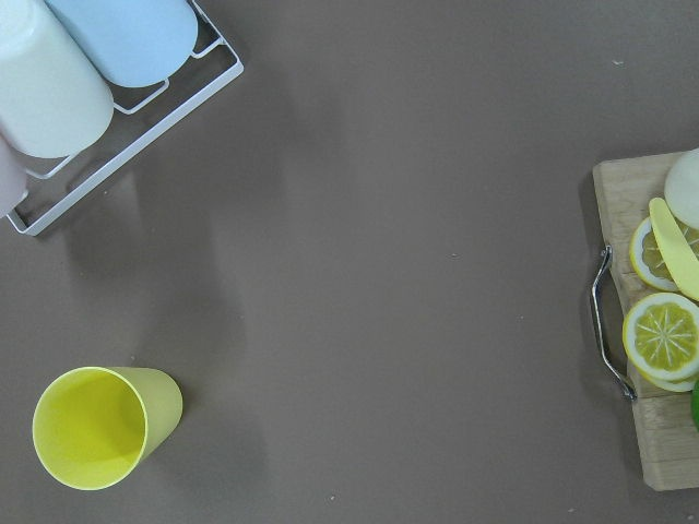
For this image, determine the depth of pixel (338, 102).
About 41.2 cm
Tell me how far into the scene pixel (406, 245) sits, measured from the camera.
About 39.7 cm
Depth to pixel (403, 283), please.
About 39.4 cm
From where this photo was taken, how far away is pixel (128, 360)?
About 40.3 cm
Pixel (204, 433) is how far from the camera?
About 39.3 cm
